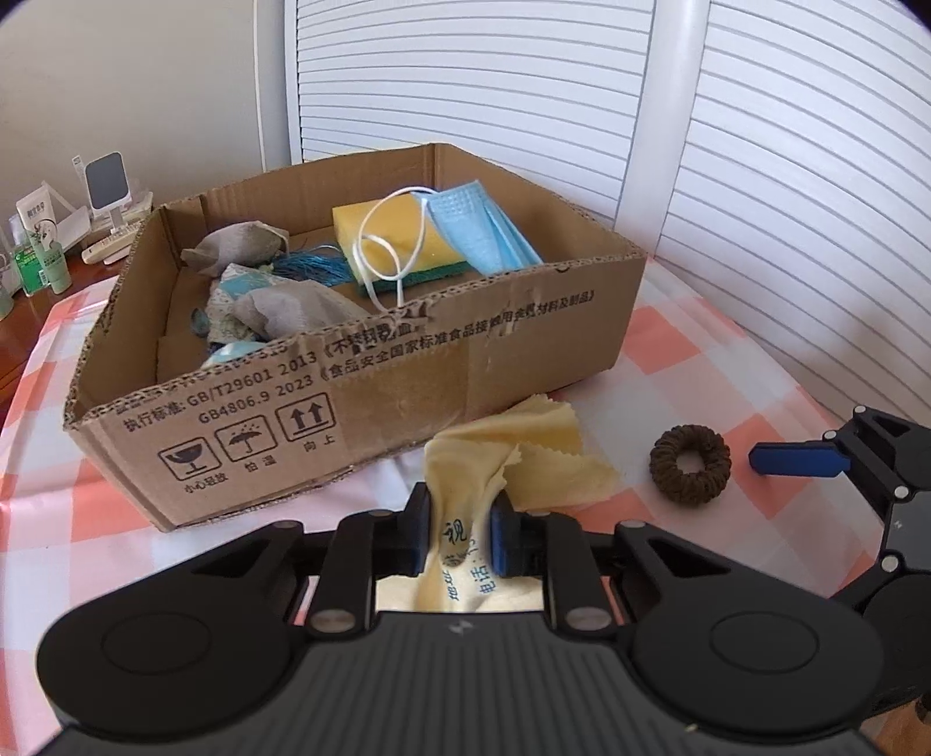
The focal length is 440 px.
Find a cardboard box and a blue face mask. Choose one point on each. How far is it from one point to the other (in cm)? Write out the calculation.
Cardboard box: at (279, 421), depth ≈ 14.5 cm
Blue face mask: at (464, 213), depth ≈ 16.9 cm
Difference across the image ≈ 10.7 cm
Depth difference = 16.9 - 14.5 = 2.4 cm
Distance = √(difference across the image² + depth difference²) = √(10.7² + 2.4²) = 11.0 cm
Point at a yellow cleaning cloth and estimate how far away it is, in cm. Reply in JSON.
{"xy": [525, 450], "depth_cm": 15.8}
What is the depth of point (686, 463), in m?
0.196
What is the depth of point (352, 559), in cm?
7.9
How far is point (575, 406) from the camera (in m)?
0.222
